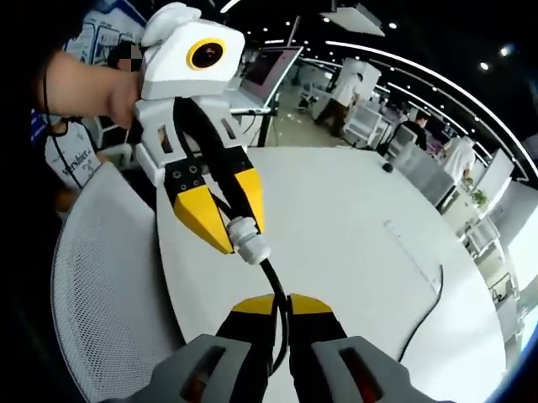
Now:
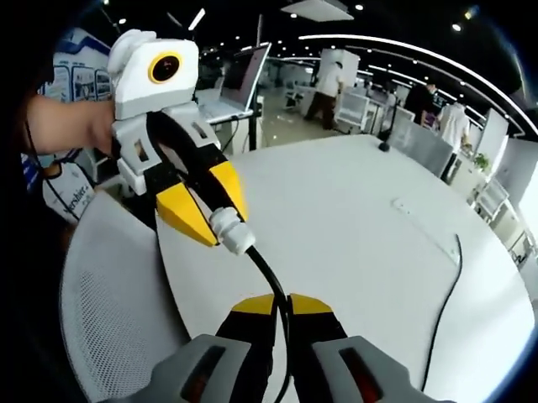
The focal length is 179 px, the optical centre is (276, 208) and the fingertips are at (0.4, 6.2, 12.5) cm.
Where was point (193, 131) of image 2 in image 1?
[222, 128]
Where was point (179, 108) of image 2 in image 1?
[210, 99]
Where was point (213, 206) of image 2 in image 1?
[233, 213]
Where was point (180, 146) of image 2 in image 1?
[205, 140]
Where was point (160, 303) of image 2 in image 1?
[152, 289]
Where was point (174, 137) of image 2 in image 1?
[200, 130]
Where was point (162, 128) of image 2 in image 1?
[189, 118]
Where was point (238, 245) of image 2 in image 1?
[253, 256]
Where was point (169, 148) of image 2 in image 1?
[192, 138]
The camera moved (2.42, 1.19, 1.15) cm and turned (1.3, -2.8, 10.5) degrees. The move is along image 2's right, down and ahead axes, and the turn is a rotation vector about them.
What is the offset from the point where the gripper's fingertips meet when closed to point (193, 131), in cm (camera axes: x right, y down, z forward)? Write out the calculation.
In image 1: (222, 128)
Lens distortion: too large to triangulate
Estimated depth ≈ 13.1 cm
Right of the camera ≈ -7.1 cm
Down from the camera ≈ -6.7 cm
Offset = (right, down, depth) − fingertips = (-7.1, -6.7, 13.1) − (0.4, 6.2, 12.5) = (-7.5, -12.9, 0.6) cm
Between the fingers? no
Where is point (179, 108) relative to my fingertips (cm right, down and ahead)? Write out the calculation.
In image 1: (210, 99)
Lens distortion: too large to triangulate
Estimated depth ≈ 13.4 cm
Right of the camera ≈ -9.4 cm
Down from the camera ≈ -9.7 cm
Offset = (right, down, depth) − fingertips = (-9.4, -9.7, 13.4) − (0.4, 6.2, 12.5) = (-9.8, -15.9, 0.9) cm
Between the fingers? no
